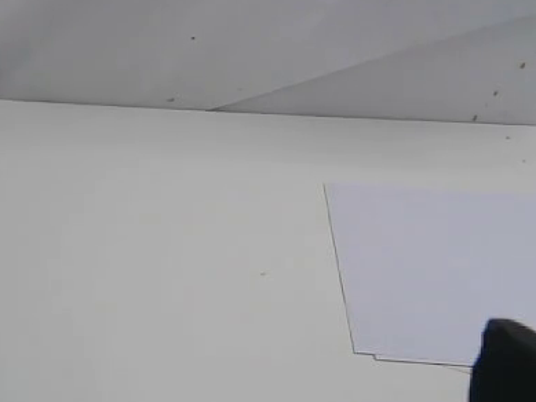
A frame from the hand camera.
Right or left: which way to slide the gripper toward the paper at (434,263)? right
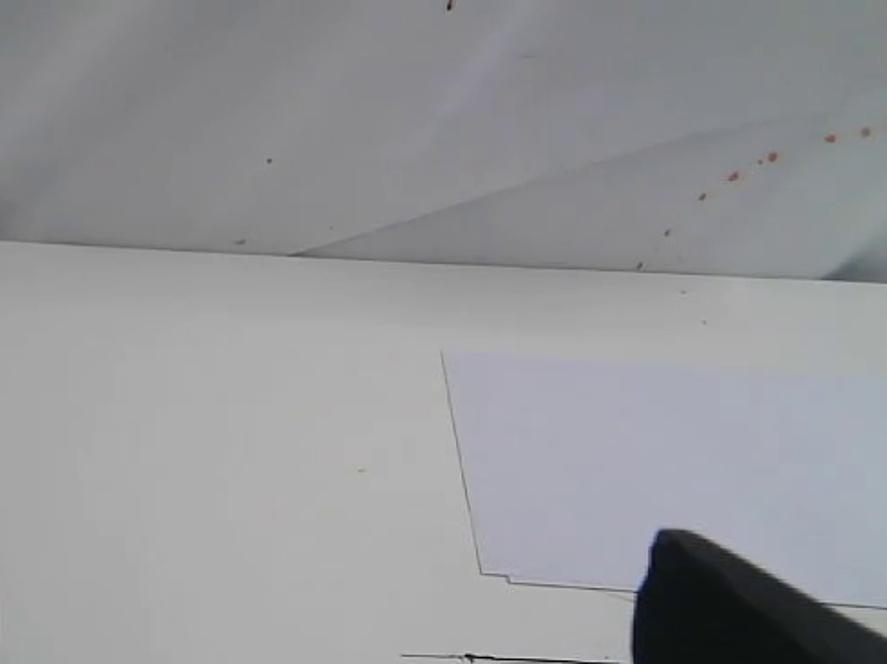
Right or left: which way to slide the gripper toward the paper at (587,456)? right
